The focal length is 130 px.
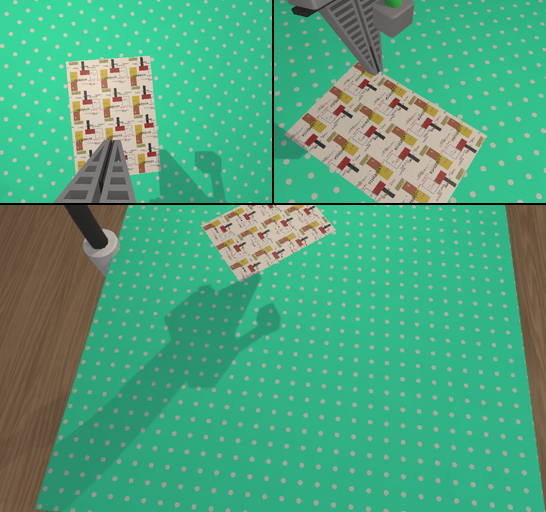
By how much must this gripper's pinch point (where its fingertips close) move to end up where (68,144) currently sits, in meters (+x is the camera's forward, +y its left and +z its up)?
(0.200, 0.144, -0.069)

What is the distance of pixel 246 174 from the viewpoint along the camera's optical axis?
33.4 centimetres

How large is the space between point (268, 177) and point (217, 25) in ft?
1.416

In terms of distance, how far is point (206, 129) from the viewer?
1.082ft

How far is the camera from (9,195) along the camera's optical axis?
29.7 centimetres

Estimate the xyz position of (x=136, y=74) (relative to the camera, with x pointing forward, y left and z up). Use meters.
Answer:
(0.321, -0.002, 0.068)

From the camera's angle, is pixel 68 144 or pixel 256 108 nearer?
pixel 68 144

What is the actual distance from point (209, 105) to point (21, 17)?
519 mm

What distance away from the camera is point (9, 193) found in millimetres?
297

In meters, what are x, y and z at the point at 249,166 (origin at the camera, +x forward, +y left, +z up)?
(0.335, -0.301, -0.174)

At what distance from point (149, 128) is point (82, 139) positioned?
169mm

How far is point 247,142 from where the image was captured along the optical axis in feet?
1.102

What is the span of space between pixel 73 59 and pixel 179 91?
28.0cm

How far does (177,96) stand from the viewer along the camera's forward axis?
0.327m

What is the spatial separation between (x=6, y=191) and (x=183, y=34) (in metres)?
0.582

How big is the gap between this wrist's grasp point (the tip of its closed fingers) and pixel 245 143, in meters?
0.392

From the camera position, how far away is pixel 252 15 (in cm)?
34.4

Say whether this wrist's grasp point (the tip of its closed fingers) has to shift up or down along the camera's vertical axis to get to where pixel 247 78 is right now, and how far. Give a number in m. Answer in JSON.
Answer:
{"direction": "up", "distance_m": 0.100}

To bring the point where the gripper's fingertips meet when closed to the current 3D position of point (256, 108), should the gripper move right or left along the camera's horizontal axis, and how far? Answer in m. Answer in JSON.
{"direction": "right", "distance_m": 0.343}

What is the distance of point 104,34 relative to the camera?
1.044 feet

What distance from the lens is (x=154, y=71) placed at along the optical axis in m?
0.324

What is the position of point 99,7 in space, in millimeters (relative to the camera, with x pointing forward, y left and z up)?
(318, 92, 238)

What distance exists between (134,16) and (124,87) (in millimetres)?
186
